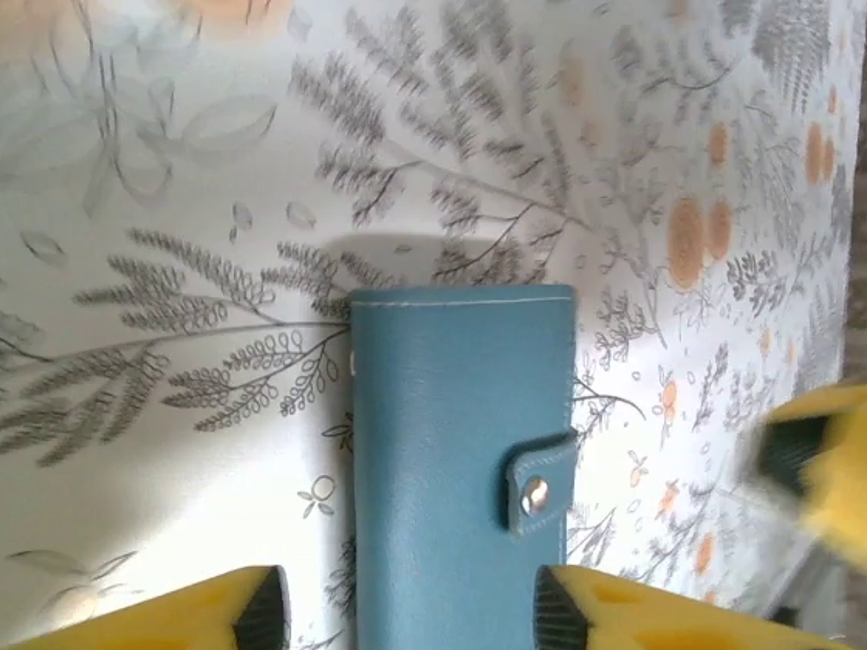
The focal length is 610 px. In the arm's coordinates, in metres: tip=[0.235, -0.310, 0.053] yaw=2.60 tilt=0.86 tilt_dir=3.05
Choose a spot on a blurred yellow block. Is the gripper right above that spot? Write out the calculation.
Blurred yellow block: pixel (836, 465)
Going straight down, the gripper lands at: (264, 527)
Offset right in the picture ≈ 0.094 m
Offset up in the picture ≈ 0.007 m
Picture right, in the arm's axes = (cos(yaw), sin(yaw)) = (cos(2.60), sin(2.60)) = (-0.857, 0.516)
Picture up, in the arm's axes = (-sin(yaw), cos(yaw)) = (-0.516, -0.857)
Move = offset right × picture right + offset up × picture up = 0.094 × (-0.857, 0.516) + 0.007 × (-0.516, -0.857) = (-0.084, 0.043) m
Target = tip + move = (0.235, -0.310) + (-0.084, 0.043) = (0.151, -0.267) m
Length of the move = √((-0.084)² + 0.043²) = 0.094 m
Lined up (within 0.02 m)? 0.094 ≥ 0.02, so no
